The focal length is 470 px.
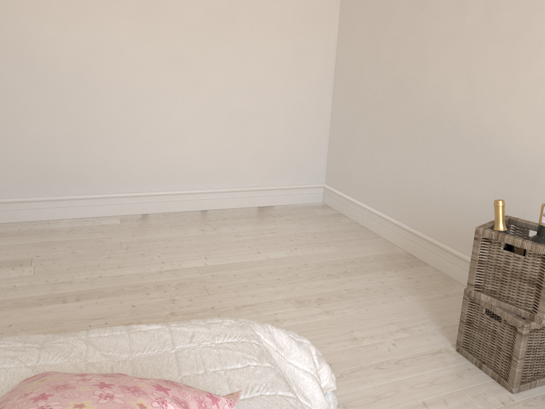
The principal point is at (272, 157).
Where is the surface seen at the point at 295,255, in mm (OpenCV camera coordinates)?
(132, 572, 2737)

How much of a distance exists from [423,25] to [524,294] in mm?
1674

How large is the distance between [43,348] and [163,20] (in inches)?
101

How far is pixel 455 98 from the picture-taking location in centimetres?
253

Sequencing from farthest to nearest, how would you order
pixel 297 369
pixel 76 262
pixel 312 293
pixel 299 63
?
1. pixel 299 63
2. pixel 76 262
3. pixel 312 293
4. pixel 297 369

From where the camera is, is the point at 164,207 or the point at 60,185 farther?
the point at 164,207

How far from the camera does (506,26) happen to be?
2227mm

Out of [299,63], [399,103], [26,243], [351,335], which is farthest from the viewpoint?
[299,63]

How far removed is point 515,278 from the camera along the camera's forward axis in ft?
5.43

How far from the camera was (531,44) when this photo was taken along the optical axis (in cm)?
211

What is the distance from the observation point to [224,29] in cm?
327

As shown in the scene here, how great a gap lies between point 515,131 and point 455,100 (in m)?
0.41

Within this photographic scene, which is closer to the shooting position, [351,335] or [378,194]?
[351,335]

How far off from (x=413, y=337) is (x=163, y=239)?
1555 millimetres

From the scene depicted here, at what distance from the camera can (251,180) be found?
11.8 feet

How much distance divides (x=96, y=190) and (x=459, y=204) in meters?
2.27

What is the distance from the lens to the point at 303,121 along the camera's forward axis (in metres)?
3.66

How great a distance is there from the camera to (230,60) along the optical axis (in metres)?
3.33

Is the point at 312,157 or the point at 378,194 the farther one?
the point at 312,157

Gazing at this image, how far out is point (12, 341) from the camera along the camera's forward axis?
919 mm

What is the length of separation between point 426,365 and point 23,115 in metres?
2.61

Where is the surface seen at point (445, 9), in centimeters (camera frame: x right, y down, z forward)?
(95, -81, 258)

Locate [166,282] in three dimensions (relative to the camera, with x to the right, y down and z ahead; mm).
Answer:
(-518, 614, 2303)
